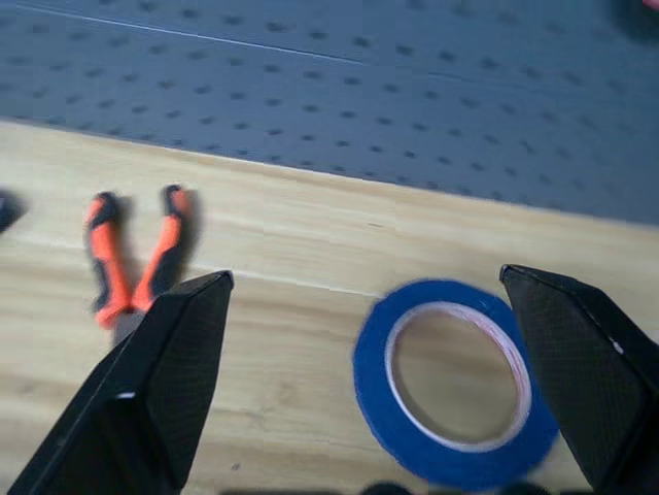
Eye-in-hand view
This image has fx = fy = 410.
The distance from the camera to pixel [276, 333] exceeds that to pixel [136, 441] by 6.5 inches.
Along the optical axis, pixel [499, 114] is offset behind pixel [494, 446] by 1.8 inches.
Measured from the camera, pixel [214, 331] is 3.5 inches away.
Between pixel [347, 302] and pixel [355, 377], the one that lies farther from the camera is pixel [347, 302].
